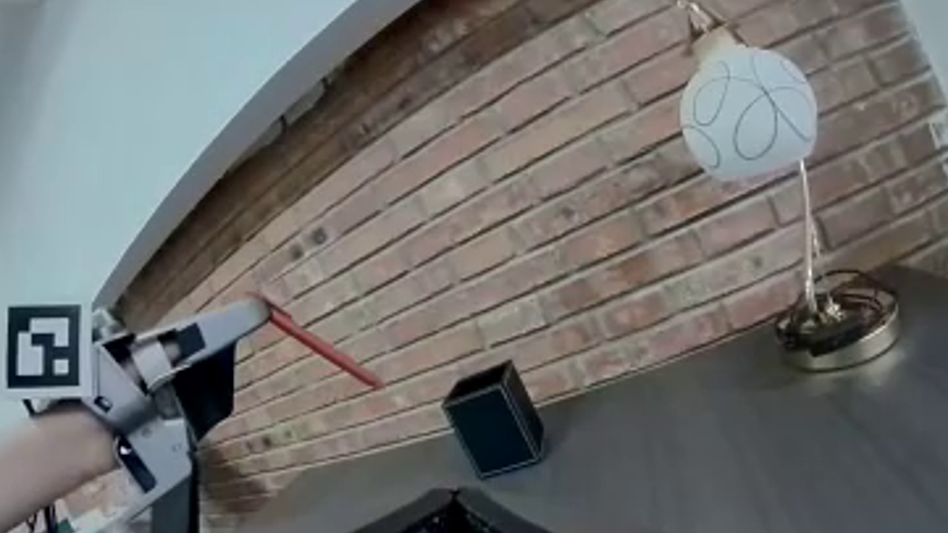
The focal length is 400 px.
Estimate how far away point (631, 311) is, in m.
0.564
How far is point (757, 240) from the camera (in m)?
0.480
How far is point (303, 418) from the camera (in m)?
0.855
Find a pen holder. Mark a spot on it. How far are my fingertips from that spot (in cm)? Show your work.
Where the fingertips would meet: pixel (438, 484), depth ≈ 10.7 cm
Pen holder: pixel (495, 418), depth ≈ 47.3 cm
Forward = object depth − fingertip depth = 47.3 − 10.7 = 36.6 cm
Right of the fingertips ≈ 4.6 cm
Down from the fingertips ≈ 9.6 cm
Distance = √(forward² + right² + down²) = √(36.6² + 4.6² + 9.6²) = 38.1 cm
